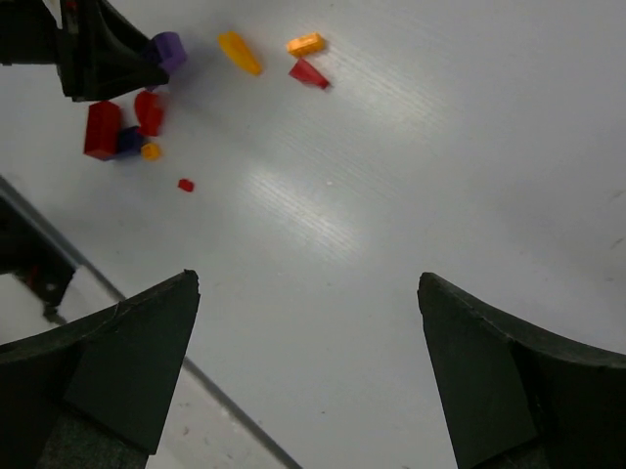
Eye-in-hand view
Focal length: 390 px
(1) Would the purple lego at (131, 141) be left of centre in a horizontally flipped copy of this image?
[a] no [b] yes
Solution: [a] no
(2) To give the small red lego at (303, 70) more sideways clearance from the purple lego at (131, 141), which way should the small red lego at (303, 70) be slid in the image, left or right?
[a] right [b] left
Solution: [a] right
